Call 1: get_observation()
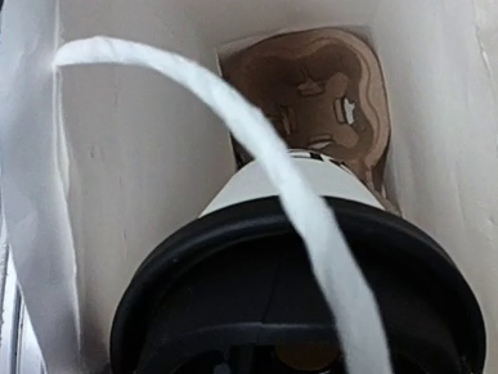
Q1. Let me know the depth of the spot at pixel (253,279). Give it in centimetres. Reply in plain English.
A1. Along the camera's viewing axis, the spot at pixel (253,279) is 7.8 cm out.

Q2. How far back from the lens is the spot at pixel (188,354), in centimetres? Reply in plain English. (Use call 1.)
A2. Looking through the camera, the spot at pixel (188,354) is about 7.3 cm away.

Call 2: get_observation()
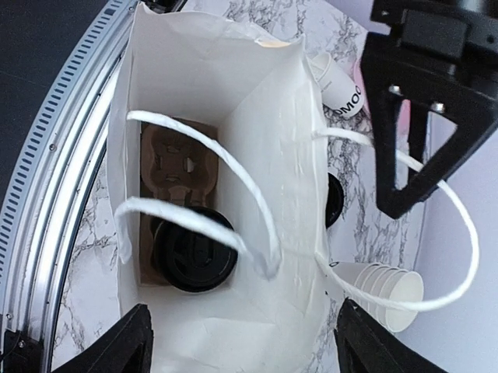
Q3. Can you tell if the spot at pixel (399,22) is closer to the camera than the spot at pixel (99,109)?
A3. yes

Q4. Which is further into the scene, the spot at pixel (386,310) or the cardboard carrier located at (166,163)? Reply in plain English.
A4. Measured from the camera, the farther of the spot at pixel (386,310) and the cardboard carrier located at (166,163) is the cardboard carrier located at (166,163).

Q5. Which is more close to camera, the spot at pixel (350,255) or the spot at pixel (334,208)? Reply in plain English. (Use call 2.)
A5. Of the spot at pixel (350,255) and the spot at pixel (334,208), the camera is closer to the spot at pixel (334,208).

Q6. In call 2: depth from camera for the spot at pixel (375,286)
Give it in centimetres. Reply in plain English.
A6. From the lens, the spot at pixel (375,286) is about 31.6 cm away.

